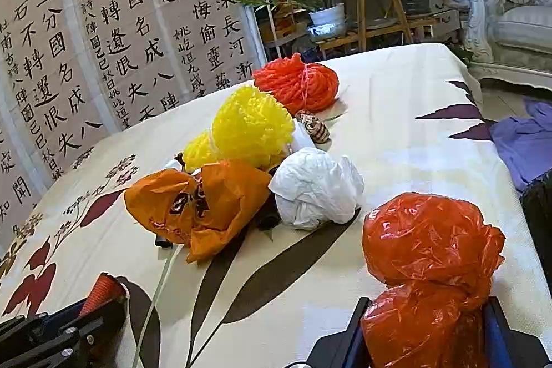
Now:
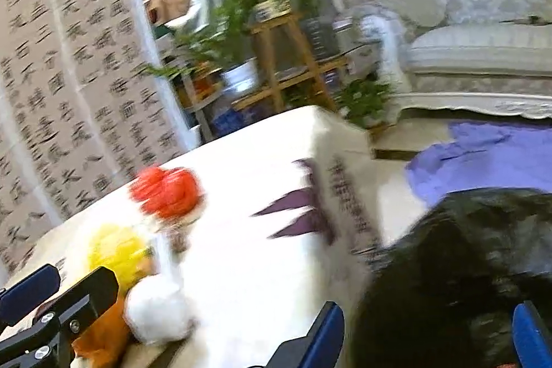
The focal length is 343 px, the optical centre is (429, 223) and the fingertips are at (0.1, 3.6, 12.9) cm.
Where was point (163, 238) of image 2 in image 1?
[301, 127]
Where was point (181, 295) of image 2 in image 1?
[355, 173]
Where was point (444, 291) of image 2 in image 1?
out of view
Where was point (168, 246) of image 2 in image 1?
[307, 135]
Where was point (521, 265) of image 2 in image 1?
out of view
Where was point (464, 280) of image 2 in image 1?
out of view
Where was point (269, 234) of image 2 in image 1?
[449, 135]
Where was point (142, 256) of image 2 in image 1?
[291, 130]
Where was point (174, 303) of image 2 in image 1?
[347, 176]
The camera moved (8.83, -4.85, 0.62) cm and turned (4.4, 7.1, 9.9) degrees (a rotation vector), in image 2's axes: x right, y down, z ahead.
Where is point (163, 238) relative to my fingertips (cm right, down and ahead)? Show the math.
In image 1: (301, 127)
Lens distortion: too large to triangulate
Depth: about 22.5 cm
Right of the camera: about -22.4 cm
Down from the camera: about 1.2 cm
Offset = (right, down, depth) - fingertips = (-22.4, 1.2, 22.5) - (0.1, 3.6, 12.9) = (-22.5, -2.4, 9.6) cm
Between the fingers? no
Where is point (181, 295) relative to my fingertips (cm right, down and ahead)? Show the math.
In image 1: (355, 173)
Lens distortion: too large to triangulate
Depth: about 16.9 cm
Right of the camera: about -15.5 cm
Down from the camera: about 4.5 cm
Offset = (right, down, depth) - fingertips = (-15.5, 4.5, 16.9) - (0.1, 3.6, 12.9) = (-15.6, 0.9, 4.0) cm
Between the fingers? no
